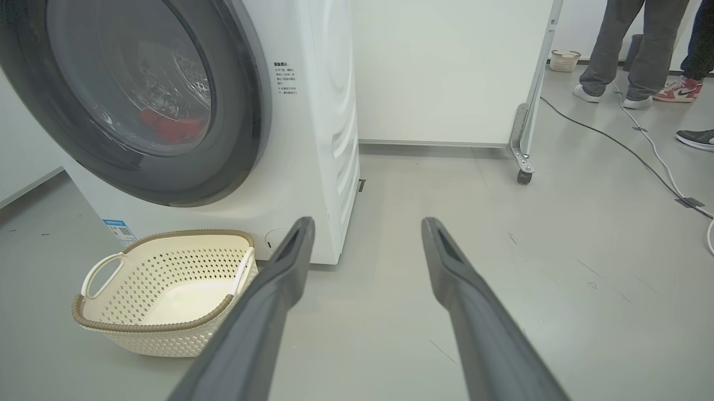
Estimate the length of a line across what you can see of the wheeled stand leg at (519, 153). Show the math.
Physical span ≈ 25.3 cm
Edge pixels: (516, 113), (523, 184)
Span in the image = √((523 − 516)² + (184 − 113)²) = 71 px
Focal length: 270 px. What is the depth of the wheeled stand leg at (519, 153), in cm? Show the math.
Distance from the camera = focal length × physical span ÷ span in the image = 270 × 25.3 ÷ 71 = 96.2 cm
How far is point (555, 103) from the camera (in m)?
1.57
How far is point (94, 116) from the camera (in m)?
0.49
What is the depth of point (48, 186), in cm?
109.9
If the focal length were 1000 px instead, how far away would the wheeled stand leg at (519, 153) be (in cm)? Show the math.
Distance from the camera = focal length × physical span ÷ span in the image = 1000 × 25.3 ÷ 71 = 356.3 cm
